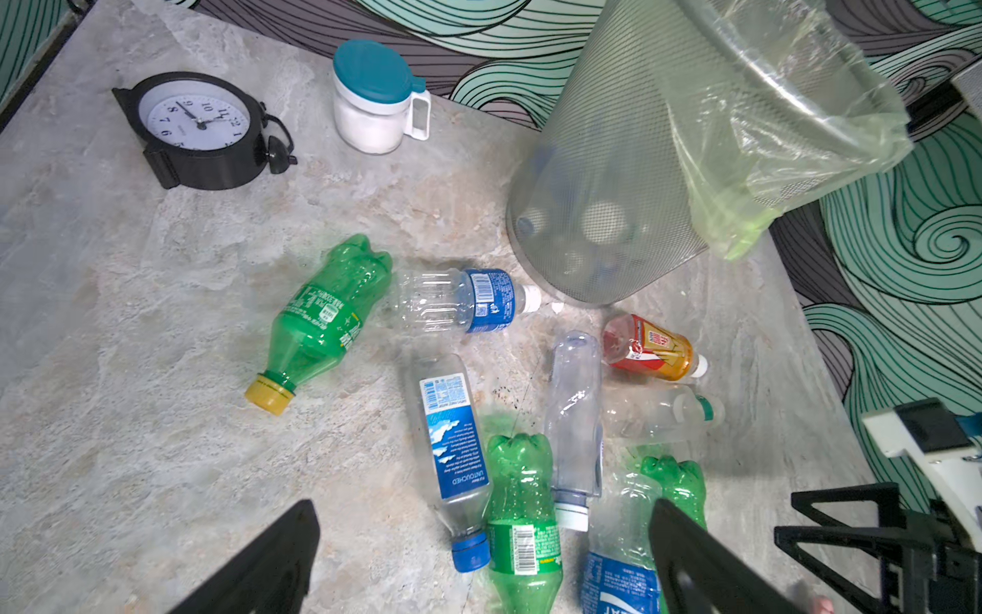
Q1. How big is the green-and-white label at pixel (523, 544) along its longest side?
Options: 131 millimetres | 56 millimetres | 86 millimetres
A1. 56 millimetres

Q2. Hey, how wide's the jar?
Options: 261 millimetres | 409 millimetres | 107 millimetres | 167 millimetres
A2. 107 millimetres

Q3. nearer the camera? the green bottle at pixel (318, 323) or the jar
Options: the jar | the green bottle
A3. the green bottle

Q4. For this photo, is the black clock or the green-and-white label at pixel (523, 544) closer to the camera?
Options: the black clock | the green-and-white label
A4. the green-and-white label

